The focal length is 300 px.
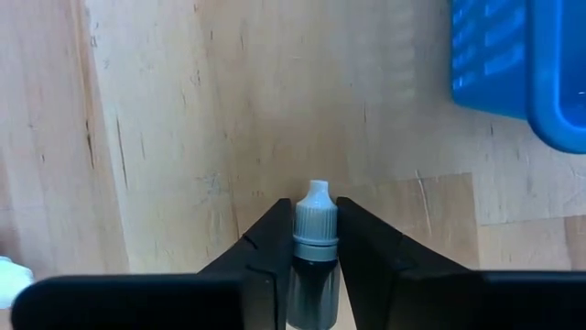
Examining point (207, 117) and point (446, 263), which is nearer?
point (446, 263)

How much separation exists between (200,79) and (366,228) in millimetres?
77

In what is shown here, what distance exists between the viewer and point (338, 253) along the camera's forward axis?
9.7 cm

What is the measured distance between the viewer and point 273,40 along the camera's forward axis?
0.347 ft

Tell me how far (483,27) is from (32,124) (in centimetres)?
15.6

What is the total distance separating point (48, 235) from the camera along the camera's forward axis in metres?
0.12

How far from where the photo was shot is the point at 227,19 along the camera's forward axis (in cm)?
10.6

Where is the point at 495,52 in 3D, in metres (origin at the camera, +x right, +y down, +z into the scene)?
(0.049, -0.026, 0.070)

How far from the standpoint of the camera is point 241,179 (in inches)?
4.35

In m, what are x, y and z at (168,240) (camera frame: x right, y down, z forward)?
(-0.047, 0.030, 0.114)

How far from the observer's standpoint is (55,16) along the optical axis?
11.0 cm

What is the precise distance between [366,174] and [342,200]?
14mm

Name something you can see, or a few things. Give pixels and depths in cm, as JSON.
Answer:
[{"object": "small dropper bottle", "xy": [314, 240], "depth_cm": 9.2}]

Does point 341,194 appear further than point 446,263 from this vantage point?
Yes

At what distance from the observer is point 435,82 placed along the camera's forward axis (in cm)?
10.3

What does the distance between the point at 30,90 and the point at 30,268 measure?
0.07 meters

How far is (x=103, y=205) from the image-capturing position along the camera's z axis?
0.12 metres
